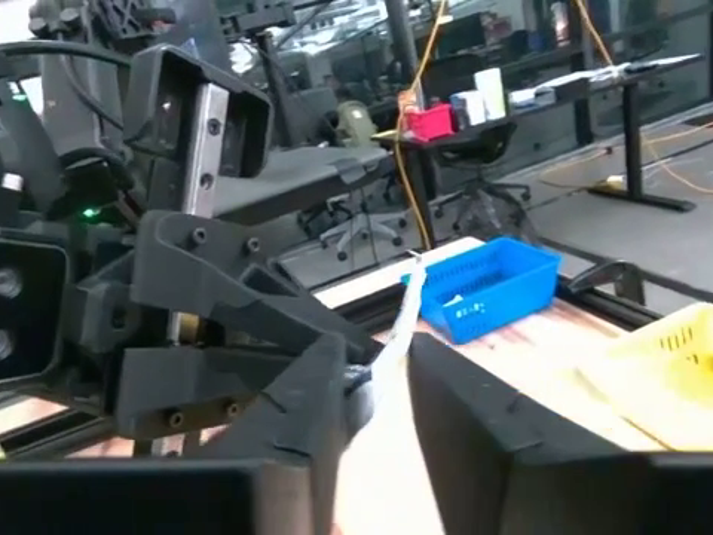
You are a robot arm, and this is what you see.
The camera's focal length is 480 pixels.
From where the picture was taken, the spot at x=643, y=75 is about 91.3in away.
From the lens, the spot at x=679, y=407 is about 12.5in away.
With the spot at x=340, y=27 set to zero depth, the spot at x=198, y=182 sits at -124.9in.
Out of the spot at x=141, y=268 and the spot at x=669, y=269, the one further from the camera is the spot at x=669, y=269.
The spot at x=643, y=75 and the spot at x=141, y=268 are 108.6in apart.
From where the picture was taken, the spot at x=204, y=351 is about 5.9in away.
